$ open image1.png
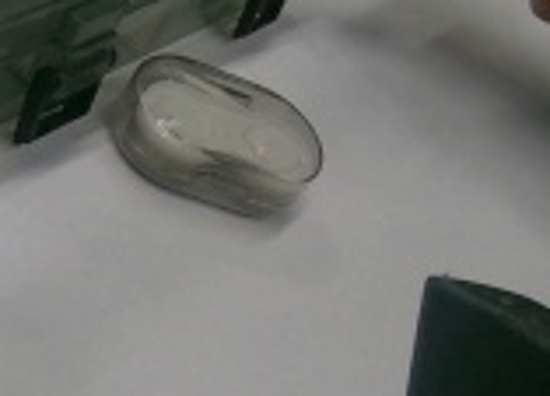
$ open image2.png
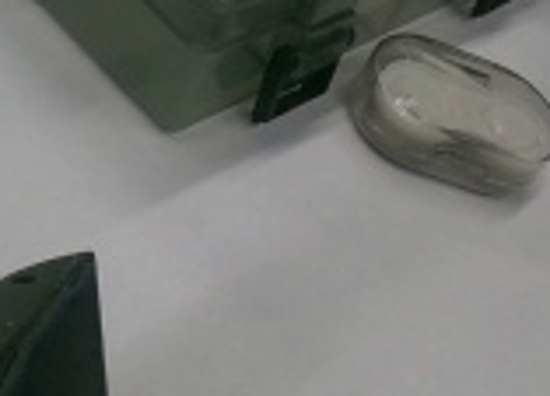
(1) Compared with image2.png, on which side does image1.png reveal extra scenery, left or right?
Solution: right
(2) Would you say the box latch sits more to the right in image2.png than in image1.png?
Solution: yes
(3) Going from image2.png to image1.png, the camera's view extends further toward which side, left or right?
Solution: right
